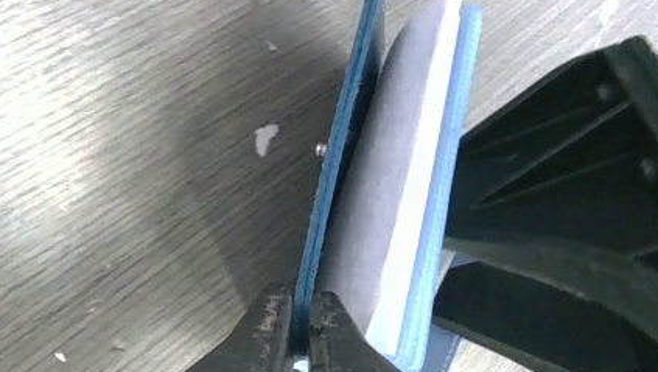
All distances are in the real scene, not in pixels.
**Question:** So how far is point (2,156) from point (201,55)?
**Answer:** Close to 2.4 inches.

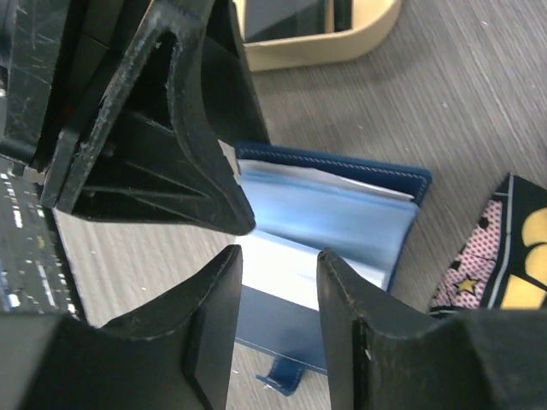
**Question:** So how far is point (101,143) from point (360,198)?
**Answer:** Close to 5.3 inches.

